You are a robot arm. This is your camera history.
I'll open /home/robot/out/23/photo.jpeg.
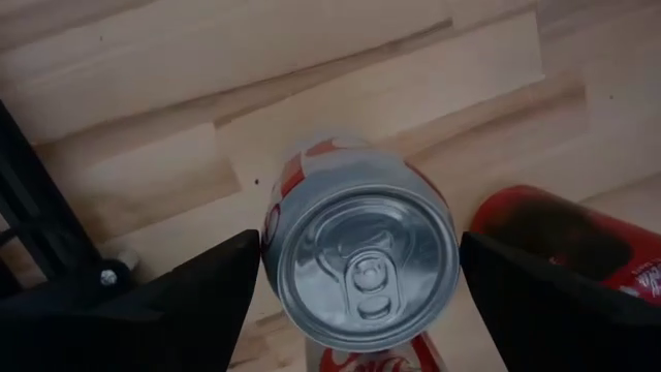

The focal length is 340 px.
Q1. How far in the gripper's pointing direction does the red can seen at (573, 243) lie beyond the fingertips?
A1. around 46 mm

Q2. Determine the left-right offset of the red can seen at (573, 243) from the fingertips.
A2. right by 107 mm

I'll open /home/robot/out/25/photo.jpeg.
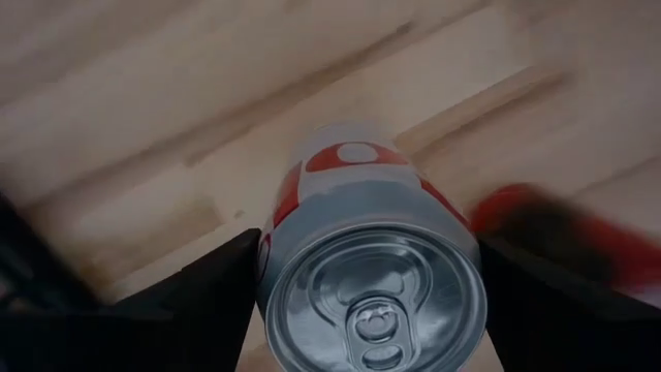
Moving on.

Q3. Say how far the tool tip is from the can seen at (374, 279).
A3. around 25 mm

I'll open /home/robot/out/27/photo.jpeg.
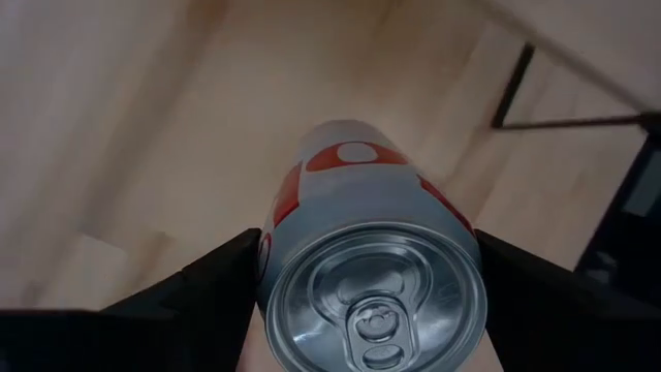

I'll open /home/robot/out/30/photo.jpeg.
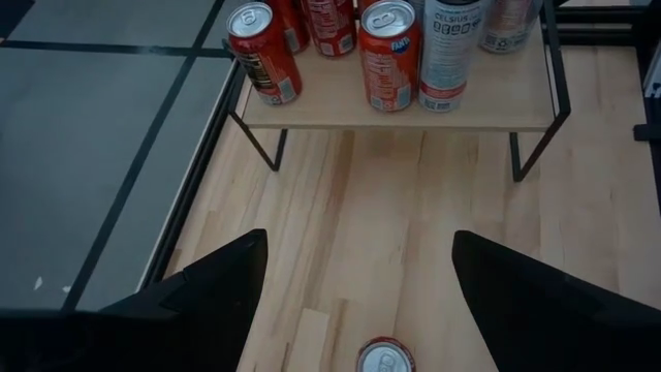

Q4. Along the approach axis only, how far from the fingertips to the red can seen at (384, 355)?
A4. around 168 mm

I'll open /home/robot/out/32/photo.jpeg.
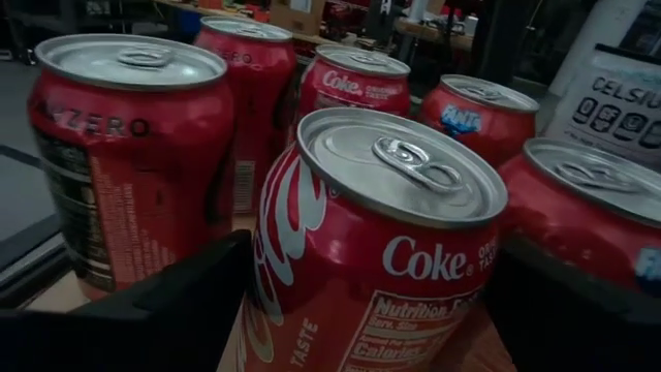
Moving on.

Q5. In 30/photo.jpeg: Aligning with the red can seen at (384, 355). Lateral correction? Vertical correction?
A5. right by 43 mm, then down by 224 mm

